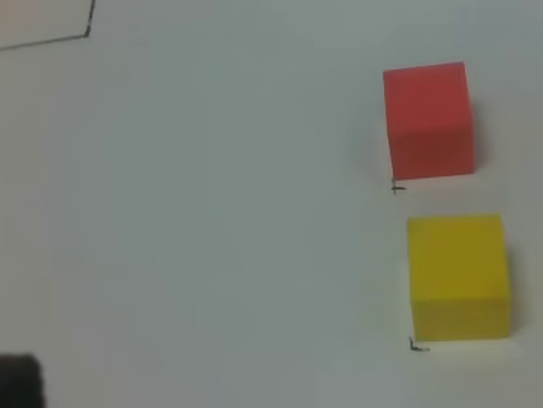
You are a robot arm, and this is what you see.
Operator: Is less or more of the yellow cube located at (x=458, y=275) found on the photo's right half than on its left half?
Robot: more
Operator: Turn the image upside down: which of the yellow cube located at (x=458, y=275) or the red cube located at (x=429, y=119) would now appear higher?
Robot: the yellow cube
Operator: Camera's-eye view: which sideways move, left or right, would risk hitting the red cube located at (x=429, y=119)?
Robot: right
